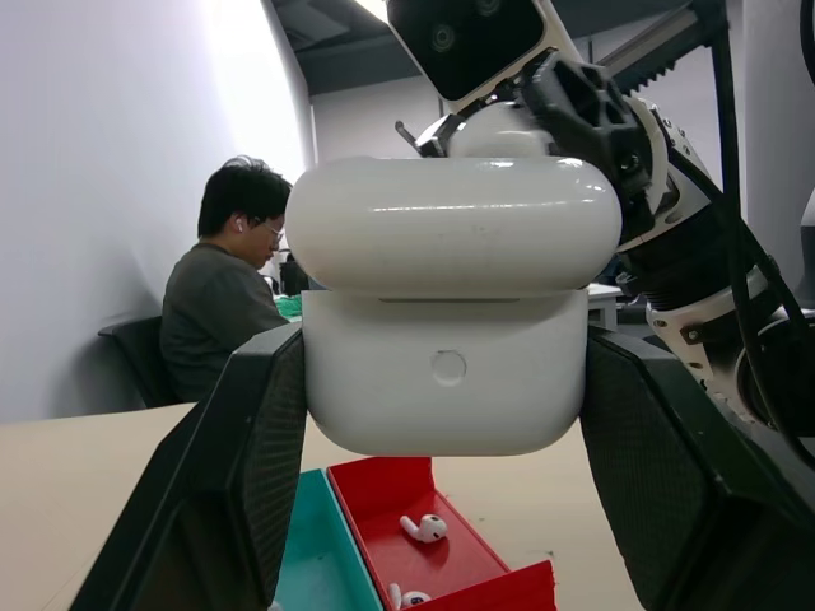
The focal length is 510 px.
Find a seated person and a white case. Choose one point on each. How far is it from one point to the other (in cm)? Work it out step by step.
Seated person: pixel (223, 307), depth ≈ 93.2 cm
White case: pixel (446, 307), depth ≈ 8.6 cm
Offset in the image plane ≈ 34.8 cm
Depth offset = 93.2 − 8.6 = 84.6 cm
Straight-line distance = √(offset in the image plane² + depth offset²) = √(34.8² + 84.6²) = 91.5 cm
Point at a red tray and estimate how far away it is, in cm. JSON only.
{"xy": [420, 527], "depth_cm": 29.3}
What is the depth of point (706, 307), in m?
0.236
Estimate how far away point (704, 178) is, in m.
0.211
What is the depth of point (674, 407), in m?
0.064
